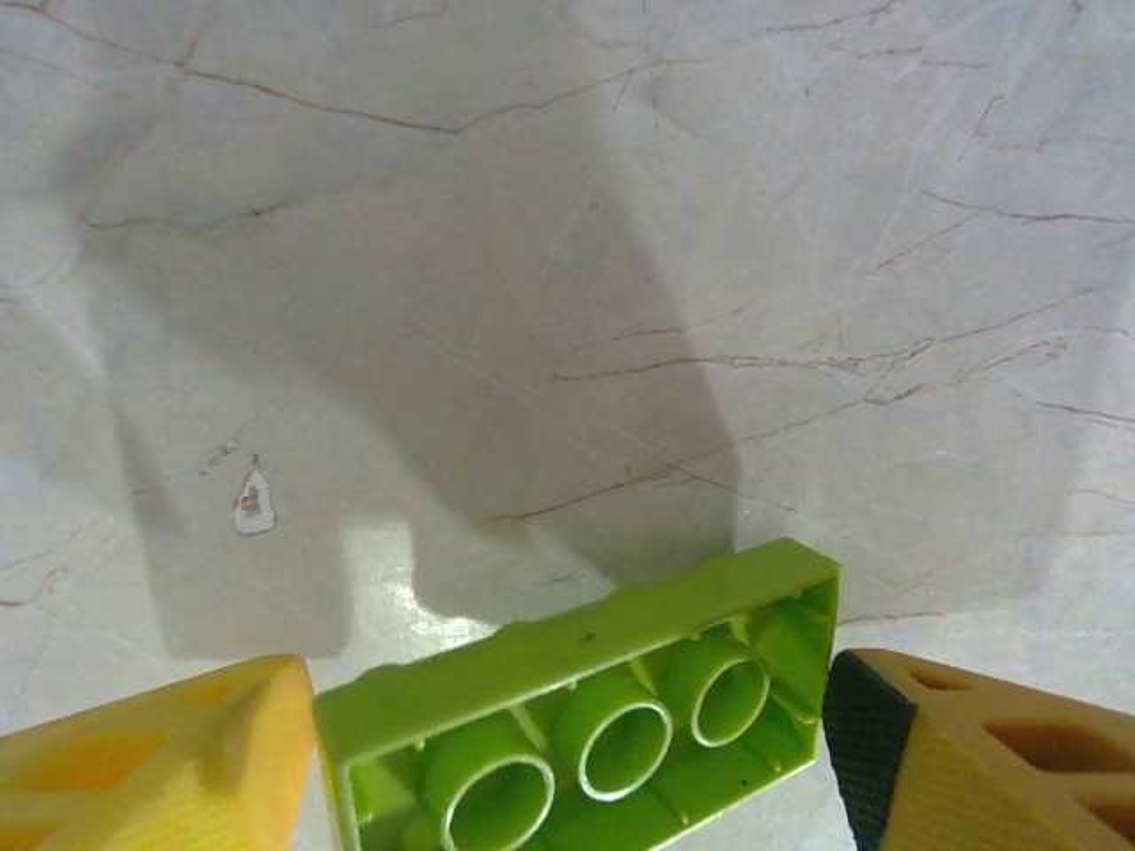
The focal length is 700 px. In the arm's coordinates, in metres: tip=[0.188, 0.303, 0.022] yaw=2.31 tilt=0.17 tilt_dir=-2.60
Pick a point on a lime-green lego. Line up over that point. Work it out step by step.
Lime-green lego: at (660, 690)
Spot straight below the gripper: (570, 690)
Error right in the picture: about 0.011 m
Error up in the picture: about 0.002 m
Picture right, in the arm's axes = (cos(yaw), sin(yaw)) = (cos(2.31), sin(2.31)) = (-0.674, 0.739)
Picture up, in the arm's axes = (-sin(yaw), cos(yaw)) = (-0.739, -0.674)
Move = error right * picture right + error up * picture up = 0.011 * (-0.674, 0.739) + 0.002 * (-0.739, -0.674) = (-0.009, 0.007) m
Goal = tip + move = (0.188, 0.303) + (-0.009, 0.007) = (0.179, 0.310) m
Length of the move = sqrt((-0.009)^2 + 0.007^2) = 0.011 m
Lined up already (within 0.02 m)? 0.011 < 0.02, so yes
